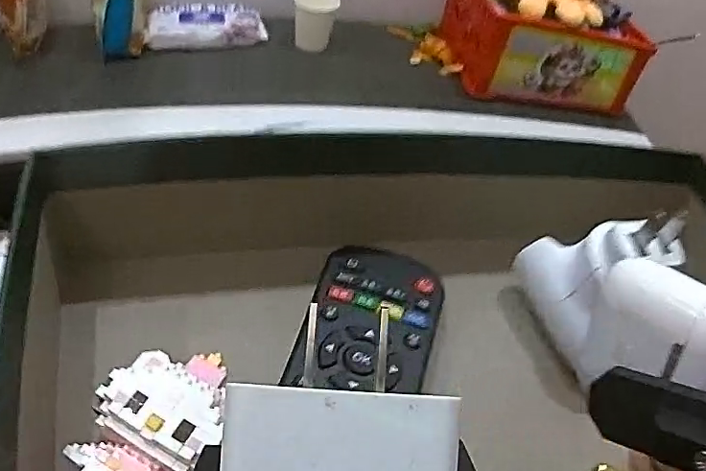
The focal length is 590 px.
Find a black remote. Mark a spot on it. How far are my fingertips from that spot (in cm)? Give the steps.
Where the fingertips would meet: at (325, 462), depth ≈ 13.1 cm
Black remote: at (359, 280), depth ≈ 20.8 cm
Ahead = object depth - fingertip depth = 20.8 - 13.1 = 7.7 cm
Right of the fingertips ≈ 1.2 cm
Down from the fingertips ≈ -4.4 cm
Distance = √(ahead² + right² + down²) = √(7.7² + 1.2² + (-4.4)²) = 8.9 cm
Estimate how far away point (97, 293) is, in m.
0.205
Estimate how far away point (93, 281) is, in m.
0.205
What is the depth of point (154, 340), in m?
0.199
